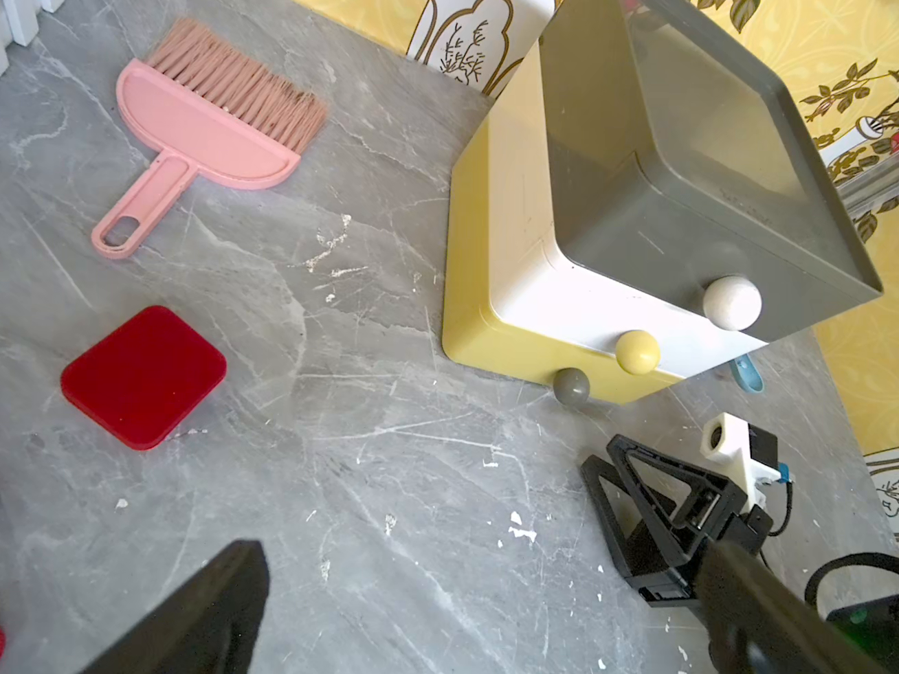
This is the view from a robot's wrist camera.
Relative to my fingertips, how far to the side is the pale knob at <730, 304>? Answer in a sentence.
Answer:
In the left-right direction, the pale knob at <730, 304> is displaced from the claw by 13.9 cm right.
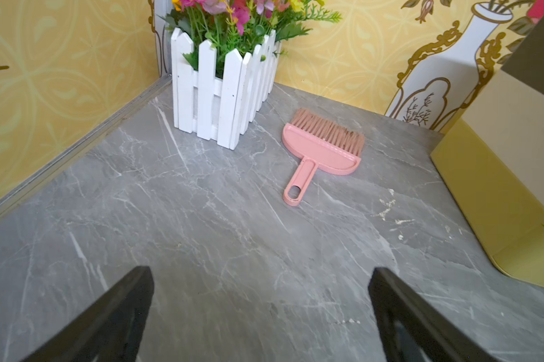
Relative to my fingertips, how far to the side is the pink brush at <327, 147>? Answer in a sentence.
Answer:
In the left-right direction, the pink brush at <327, 147> is displaced from the claw by 10.5 cm right.
